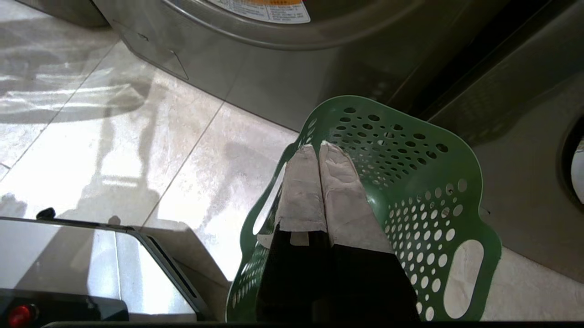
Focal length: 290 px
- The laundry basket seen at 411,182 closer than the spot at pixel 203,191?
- yes
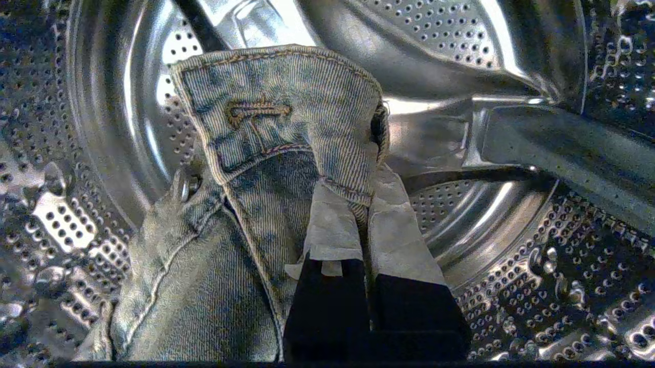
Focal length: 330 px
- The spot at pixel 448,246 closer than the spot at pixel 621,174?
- no
